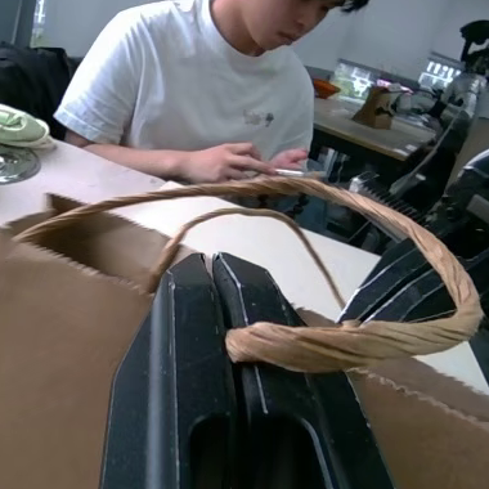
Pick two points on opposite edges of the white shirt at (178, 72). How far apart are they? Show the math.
Real size ~ 43.3 cm
Edges: (82, 64), (310, 83)
Size in the image = sqrt((310 - 82)**2 + (83 - 64)**2) = 229 px
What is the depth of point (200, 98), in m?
0.890
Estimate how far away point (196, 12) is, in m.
0.864
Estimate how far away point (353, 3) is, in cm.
79.2
